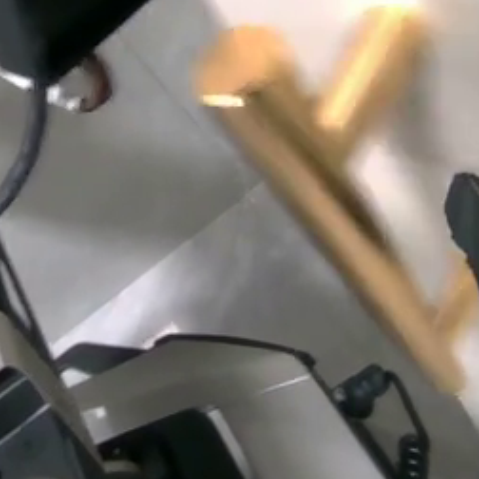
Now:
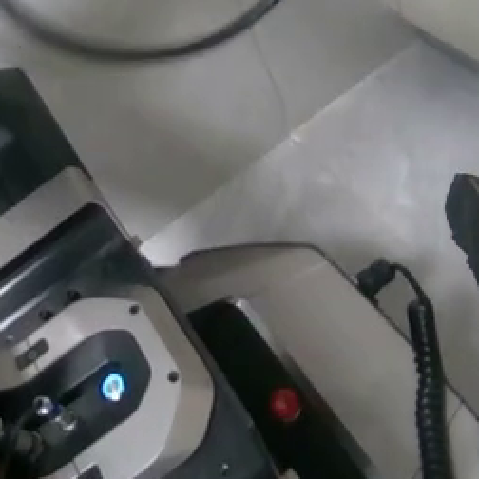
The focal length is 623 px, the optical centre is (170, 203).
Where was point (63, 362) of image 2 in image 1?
out of view
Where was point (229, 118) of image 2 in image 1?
[231, 150]
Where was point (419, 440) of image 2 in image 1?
out of view
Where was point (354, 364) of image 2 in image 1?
out of view
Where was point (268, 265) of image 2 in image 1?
[248, 371]
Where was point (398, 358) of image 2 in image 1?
out of view
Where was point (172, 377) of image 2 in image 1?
out of view
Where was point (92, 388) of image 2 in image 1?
out of view
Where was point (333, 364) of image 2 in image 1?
out of view
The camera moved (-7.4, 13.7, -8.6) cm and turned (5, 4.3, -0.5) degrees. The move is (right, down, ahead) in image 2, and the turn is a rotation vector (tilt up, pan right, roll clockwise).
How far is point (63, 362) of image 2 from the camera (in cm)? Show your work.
In image 1: out of view, so can't triangulate
Depth by eye: about 41.0 cm
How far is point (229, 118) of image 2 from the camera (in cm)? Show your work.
In image 1: (231, 150)
Lens distortion: small
Corrected for the turn = (231, 150) rotated by (-5, -4.3, 0.5) degrees = (184, 205)
Parallax in y = 205 - 118 = 87 px
Pixels from centre = 205 - 203 = 2 px
Depth = (focal length * move down - pixels from centre * move ahead) / parallax = (623 * 13.7 - 2 * (-8.6)) / 87 = (8535.1 - (-17.2)) / 87 = 8552.3 / 87 = 98.3 cm
